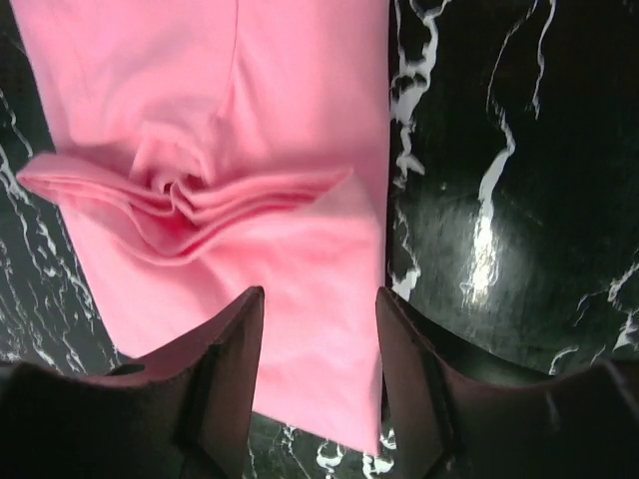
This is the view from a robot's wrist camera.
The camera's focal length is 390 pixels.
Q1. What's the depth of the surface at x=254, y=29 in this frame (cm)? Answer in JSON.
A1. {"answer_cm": 16.8}

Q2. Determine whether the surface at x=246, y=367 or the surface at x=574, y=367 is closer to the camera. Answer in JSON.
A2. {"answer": "surface at x=246, y=367"}

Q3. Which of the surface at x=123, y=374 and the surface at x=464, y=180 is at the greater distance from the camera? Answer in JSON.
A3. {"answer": "surface at x=464, y=180"}

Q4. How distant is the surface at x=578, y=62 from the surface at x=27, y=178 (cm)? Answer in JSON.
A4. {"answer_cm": 29.4}

